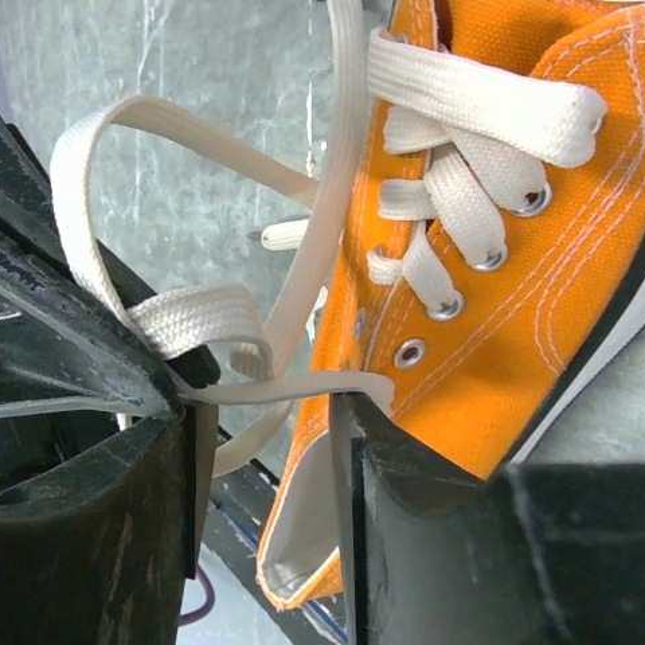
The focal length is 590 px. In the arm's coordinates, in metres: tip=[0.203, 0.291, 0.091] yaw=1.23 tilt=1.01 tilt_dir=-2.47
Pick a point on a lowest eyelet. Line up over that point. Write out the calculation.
Lowest eyelet: pixel (409, 355)
Going straight down, the gripper lands at: (350, 364)
Error right in the picture ≈ 0.018 m
Error up in the picture ≈ 0.010 m
Picture right, in the arm's axes = (cos(yaw), sin(yaw)) = (cos(1.23), sin(1.23)) = (0.334, 0.942)
Picture up, in the arm's axes = (-sin(yaw), cos(yaw)) = (-0.942, 0.334)
Move = error right × picture right + error up × picture up = 0.018 × (0.334, 0.942) + 0.010 × (-0.942, 0.334) = (-0.003, 0.020) m
Goal = tip + move = (0.203, 0.291) + (-0.003, 0.020) = (0.200, 0.311) m
Length of the move = √((-0.003)² + 0.020²) = 0.02022 m
Lined up before the move (within 0.02 m)? 0.02022 ≥ 0.02, so no
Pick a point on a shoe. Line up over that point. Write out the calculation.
Shoe: pixel (575, 131)
Going straight down, the gripper lands at: (350, 364)
Error right in the picture ≈ 0.052 m
Error up in the picture ≈ 0.066 m
Picture right, in the arm's axes = (cos(yaw), sin(yaw)) = (cos(1.23), sin(1.23)) = (0.334, 0.942)
Picture up, in the arm's axes = (-sin(yaw), cos(yaw)) = (-0.942, 0.334)
Move = error right × picture right + error up × picture up = 0.052 × (0.334, 0.942) + 0.066 × (-0.942, 0.334) = (-0.045, 0.071) m
Goal = tip + move = (0.203, 0.291) + (-0.045, 0.071) = (0.158, 0.362) m
Length of the move = √((-0.045)² + 0.071²) = 0.084 m
Lined up before the move (within 0.02 m)? 0.084 ≥ 0.02, so no
